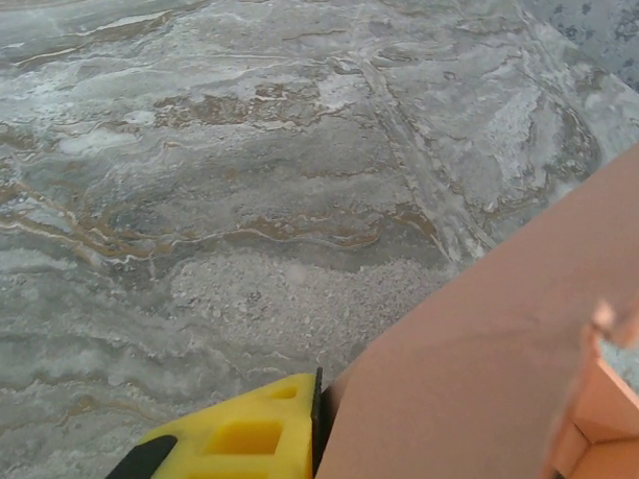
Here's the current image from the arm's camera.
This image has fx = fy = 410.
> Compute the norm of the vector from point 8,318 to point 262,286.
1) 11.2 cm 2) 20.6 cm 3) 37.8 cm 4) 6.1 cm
1
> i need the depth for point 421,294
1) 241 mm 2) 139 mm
1
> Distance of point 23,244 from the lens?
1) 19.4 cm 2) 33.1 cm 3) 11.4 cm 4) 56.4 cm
1
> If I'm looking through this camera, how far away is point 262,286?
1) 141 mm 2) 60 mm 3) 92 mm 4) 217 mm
4
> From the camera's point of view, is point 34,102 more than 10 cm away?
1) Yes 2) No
1
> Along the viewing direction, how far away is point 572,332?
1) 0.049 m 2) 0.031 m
1
